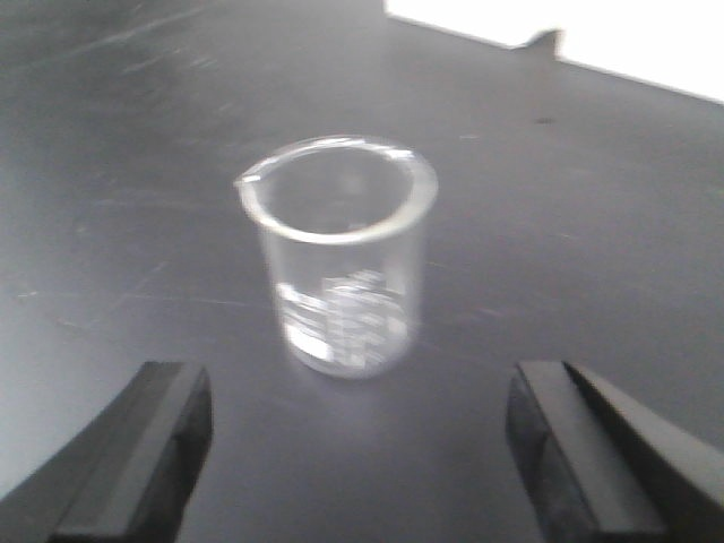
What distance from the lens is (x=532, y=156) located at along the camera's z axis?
331 mm

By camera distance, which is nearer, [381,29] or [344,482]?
[344,482]

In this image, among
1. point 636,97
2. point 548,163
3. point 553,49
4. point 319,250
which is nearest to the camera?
point 319,250

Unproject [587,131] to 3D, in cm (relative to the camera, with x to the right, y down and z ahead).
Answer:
(14.1, -7.6, 35.0)

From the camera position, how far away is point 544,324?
0.235m

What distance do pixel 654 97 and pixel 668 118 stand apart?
0.080 feet

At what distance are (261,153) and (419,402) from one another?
0.186 metres

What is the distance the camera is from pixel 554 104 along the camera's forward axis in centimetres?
37.7

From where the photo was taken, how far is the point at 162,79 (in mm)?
410

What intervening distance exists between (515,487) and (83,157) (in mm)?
291

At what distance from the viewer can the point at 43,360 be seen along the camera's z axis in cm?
22.0

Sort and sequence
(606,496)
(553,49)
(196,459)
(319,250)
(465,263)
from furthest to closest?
(553,49), (465,263), (319,250), (196,459), (606,496)

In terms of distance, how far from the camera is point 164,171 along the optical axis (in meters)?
0.319

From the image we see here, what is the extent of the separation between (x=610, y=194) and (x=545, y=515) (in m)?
0.246

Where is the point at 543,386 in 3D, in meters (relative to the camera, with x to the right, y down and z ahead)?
(0.033, 0.024, 0.101)

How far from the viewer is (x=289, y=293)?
186mm

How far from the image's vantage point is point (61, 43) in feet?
1.519

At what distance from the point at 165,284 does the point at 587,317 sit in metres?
0.183

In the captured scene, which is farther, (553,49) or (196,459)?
(553,49)

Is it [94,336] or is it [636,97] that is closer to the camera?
[94,336]

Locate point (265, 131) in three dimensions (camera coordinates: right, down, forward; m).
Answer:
(-0.060, -0.076, 0.349)

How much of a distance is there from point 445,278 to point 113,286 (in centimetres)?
14.8

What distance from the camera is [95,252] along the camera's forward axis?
26.7cm
